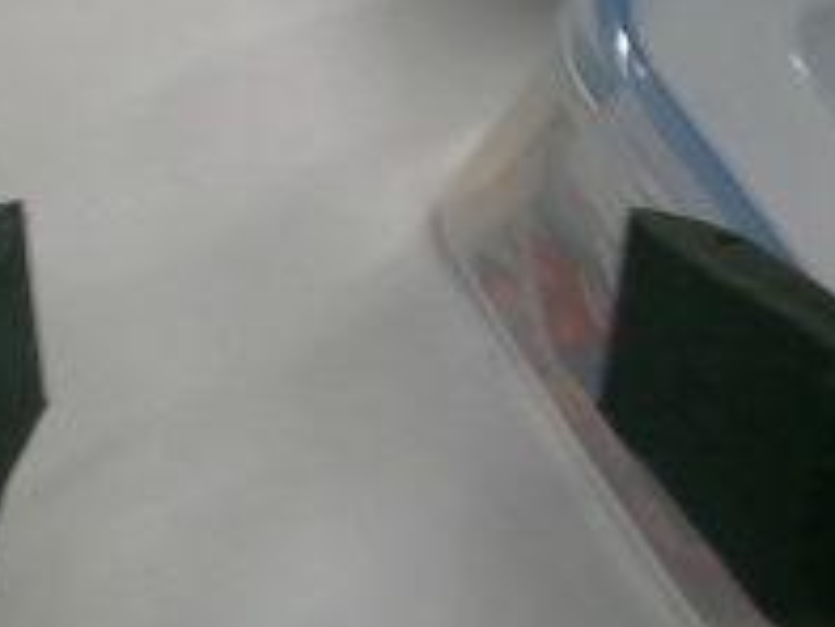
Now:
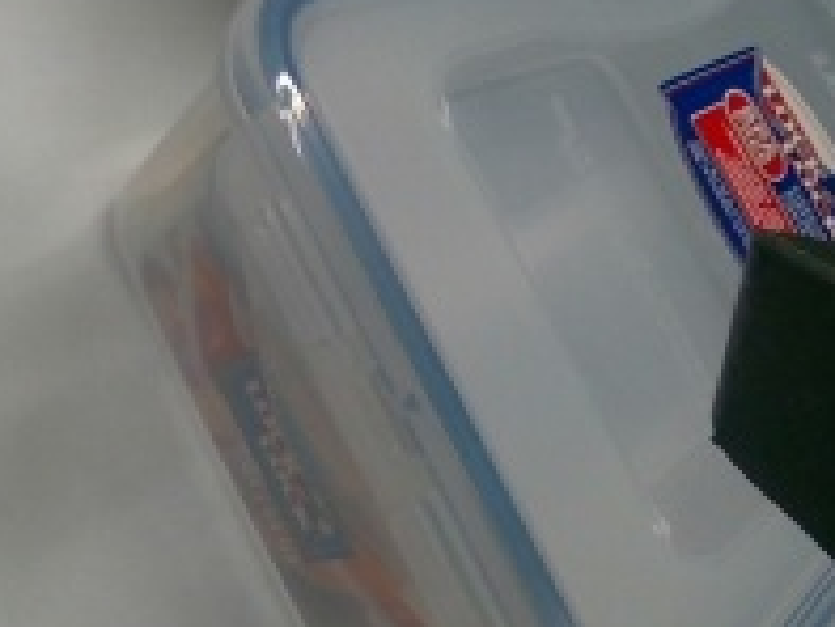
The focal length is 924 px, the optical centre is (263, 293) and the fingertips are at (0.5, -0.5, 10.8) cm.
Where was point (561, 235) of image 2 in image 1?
out of view
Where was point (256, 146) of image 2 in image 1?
[609, 131]
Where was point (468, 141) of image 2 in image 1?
[827, 85]
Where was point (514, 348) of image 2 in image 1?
out of view
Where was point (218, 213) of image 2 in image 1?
[562, 203]
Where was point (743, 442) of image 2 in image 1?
out of view
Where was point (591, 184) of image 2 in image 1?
out of view
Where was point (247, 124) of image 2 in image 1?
[596, 111]
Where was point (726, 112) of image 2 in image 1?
out of view
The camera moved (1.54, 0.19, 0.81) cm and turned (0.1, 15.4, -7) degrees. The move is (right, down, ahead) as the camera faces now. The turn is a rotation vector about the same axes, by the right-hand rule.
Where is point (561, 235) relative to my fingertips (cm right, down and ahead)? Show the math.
Same point in image 1: out of view, so can't triangulate
Depth by eye ≈ 14.2 cm
Right of the camera = (x − centre x) × depth / focal length = (561 − 263) × 14.2 / 924 = 4.6 cm
Down from the camera = (y − centre y) × depth / focal length = (235 − 293) × 14.2 / 924 = -0.9 cm
Offset = (right, down, depth) − fingertips = (4.6, -0.9, 14.2) − (0.5, -0.5, 10.8) = (4.1, -0.4, 3.4) cm
If I closed now, would that point be between the fingertips? no
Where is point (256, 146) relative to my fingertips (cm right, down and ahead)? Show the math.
Same point in image 1: (609, 131)
Lens distortion: small
Without the rotation = (609, 131) rotated by (-0.1, -15.4, 7) degrees = (362, 169)
Parallax in x = 362 − 256 = 106 px
Pixels from centre = 362 − 263 = 99 px
Depth = (focal length × move right − pixels from centre × move ahead) / parallax = (924 × 1.54 − 99 × 0.81) / 106 = (1422.96 − 80.19) / 106 = 1342.77 / 106 = 12.7 cm
Right of the camera = (x − centre x) × depth / focal length = (256 − 263) × 12.7 / 924 = -0.1 cm
Down from the camera = (y − centre y) × depth / focal length = (146 − 293) × 12.7 / 924 = -2.0 cm
Offset = (right, down, depth) − fingertips = (-0.1, -2.0, 12.7) − (0.5, -0.5, 10.8) = (-0.6, -1.5, 1.9) cm
If I closed now, would that point be between the fingertips? no
